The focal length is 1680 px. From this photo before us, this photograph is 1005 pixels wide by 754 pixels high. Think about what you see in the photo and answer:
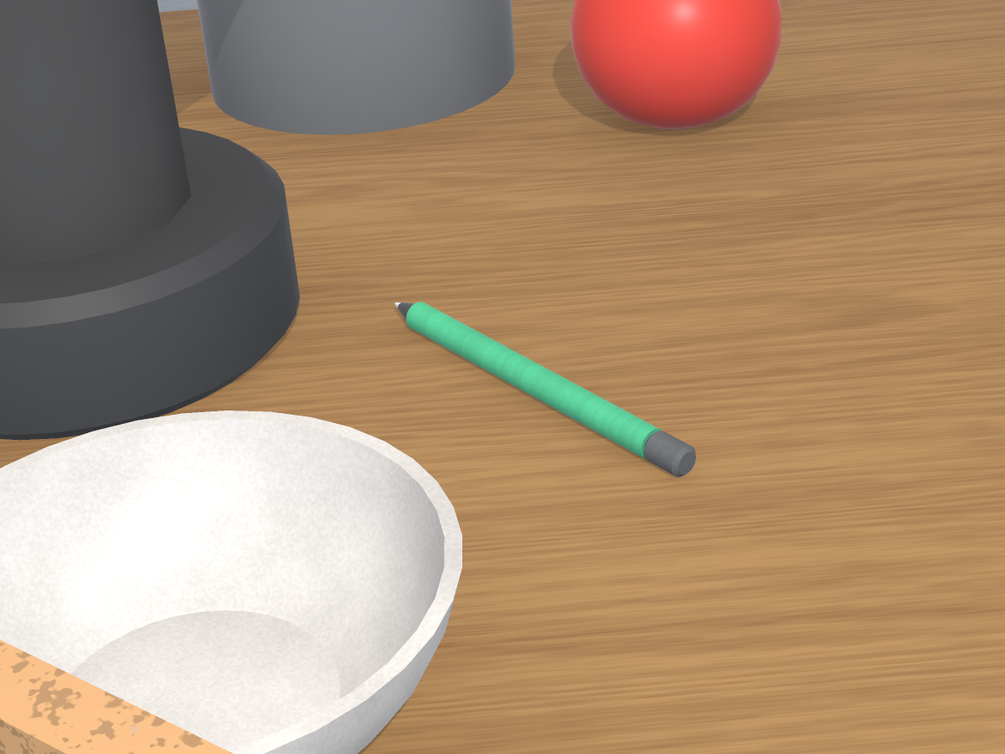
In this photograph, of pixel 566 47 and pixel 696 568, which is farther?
pixel 566 47

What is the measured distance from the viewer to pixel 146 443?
1.043ft

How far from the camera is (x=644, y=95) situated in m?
0.483

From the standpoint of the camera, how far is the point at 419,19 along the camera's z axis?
1.666 feet

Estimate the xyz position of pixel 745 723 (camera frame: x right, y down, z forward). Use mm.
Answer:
(42, 59, 286)

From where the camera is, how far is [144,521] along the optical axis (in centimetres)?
31.9

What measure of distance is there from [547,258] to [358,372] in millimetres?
70

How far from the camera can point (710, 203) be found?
1.515ft

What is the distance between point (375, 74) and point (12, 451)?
18.8 cm

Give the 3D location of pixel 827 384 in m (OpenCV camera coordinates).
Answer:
(0.073, 0.002, 0.378)

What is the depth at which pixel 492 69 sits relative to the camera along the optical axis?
536 millimetres

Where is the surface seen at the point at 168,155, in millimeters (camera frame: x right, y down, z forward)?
(-77, -51, 389)

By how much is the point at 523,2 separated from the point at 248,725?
0.388 meters

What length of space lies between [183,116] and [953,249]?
25.2 cm

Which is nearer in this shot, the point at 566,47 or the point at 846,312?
the point at 846,312

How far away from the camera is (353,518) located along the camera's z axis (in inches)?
12.23

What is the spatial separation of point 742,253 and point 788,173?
2.01 inches

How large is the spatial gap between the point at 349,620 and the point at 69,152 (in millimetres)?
130

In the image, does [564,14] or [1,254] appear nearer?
[1,254]

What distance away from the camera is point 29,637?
11.90 inches

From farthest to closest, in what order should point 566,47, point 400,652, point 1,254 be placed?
point 566,47
point 1,254
point 400,652

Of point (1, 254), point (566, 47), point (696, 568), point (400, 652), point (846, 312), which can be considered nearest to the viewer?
point (400, 652)

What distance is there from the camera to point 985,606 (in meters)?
0.308
